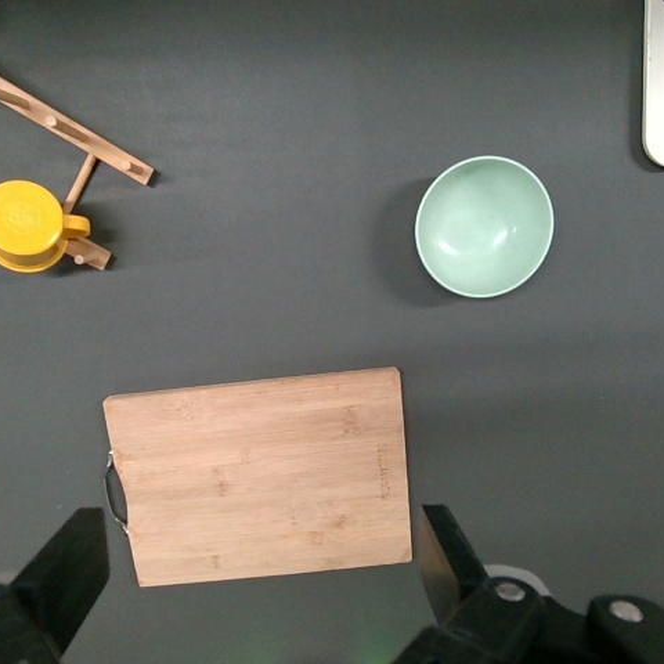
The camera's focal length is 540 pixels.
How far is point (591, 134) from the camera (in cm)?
55.1
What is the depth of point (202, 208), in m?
0.564
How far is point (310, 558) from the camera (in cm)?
63.4
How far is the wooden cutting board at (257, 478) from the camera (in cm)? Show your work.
Physical size ≈ 32.2 cm
Edge pixels: (125, 492), (404, 464)
Size in pixels = √((404 − 125)² + (492 − 464)²) = 280 px
Depth = focal length × physical size ÷ size in pixels = 540 × 32.2 ÷ 280 = 62.1 cm
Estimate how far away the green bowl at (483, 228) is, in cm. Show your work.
Physical size ≈ 13.8 cm
Edge pixels: (484, 157), (484, 296)
Size in pixels = 296 − 157 = 139 px
Depth = focal length × physical size ÷ size in pixels = 540 × 13.8 ÷ 139 = 53.6 cm
